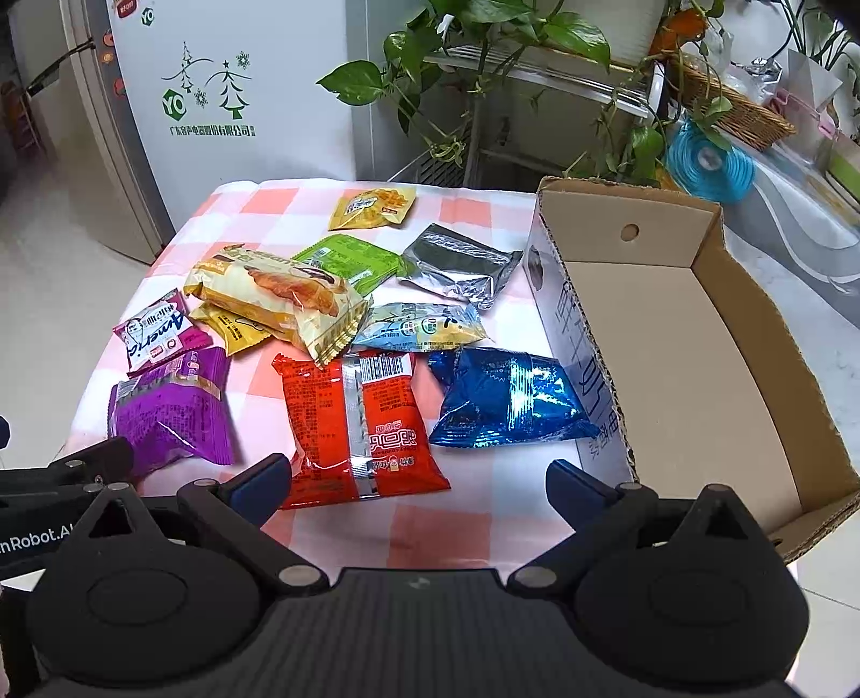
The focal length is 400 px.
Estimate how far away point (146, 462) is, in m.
0.205
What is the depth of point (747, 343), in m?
0.264
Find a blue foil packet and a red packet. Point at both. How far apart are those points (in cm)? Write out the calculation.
Blue foil packet: at (504, 397), depth ≈ 20.1 cm
Red packet: at (355, 424), depth ≈ 21.5 cm
Gap across the image ≈ 8.0 cm
Depth gap = 21.5 − 20.1 = 1.4 cm
Distance = √(gap across the image² + depth gap²) = √(8.0² + 1.4²) = 8.1 cm
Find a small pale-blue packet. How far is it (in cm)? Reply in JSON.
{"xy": [420, 327], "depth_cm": 23.7}
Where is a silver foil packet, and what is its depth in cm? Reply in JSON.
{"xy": [462, 262], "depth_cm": 29.4}
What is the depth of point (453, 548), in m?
0.204
